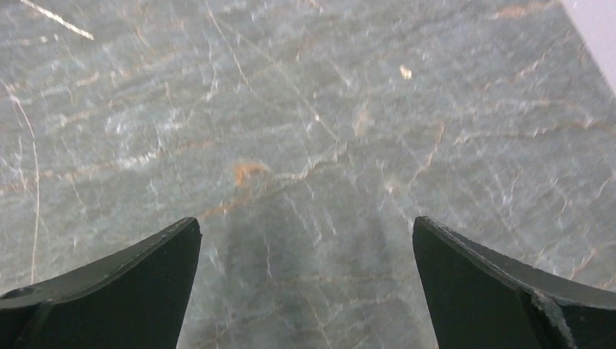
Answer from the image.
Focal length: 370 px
How far does the spot at pixel column 464, row 271 sit from the spot at pixel column 468, row 307? Use m. Return JSON.
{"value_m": 0.010}
How far are the spot at pixel column 132, row 93 and the spot at pixel column 426, row 14 from each other? Use m. Return JSON.
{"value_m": 0.210}
Which object has the greater depth, the spot at pixel column 468, row 249 or the spot at pixel column 426, row 14? Return JSON.
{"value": "spot at pixel column 426, row 14"}
Is the spot at pixel column 328, row 282 farther from the camera than the spot at pixel column 464, row 271, or is it the other way around? Return JSON.
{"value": "spot at pixel column 328, row 282"}
Work out how far the spot at pixel column 132, row 93 is from the camera's viewpoint. Use m. Return JSON.
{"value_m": 0.216}
In this picture, how far from the camera is the spot at pixel column 468, row 307? Use m. Return JSON.
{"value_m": 0.099}
Depth estimate for the spot at pixel column 276, row 180, please. Use m. Return JSON.
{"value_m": 0.202}
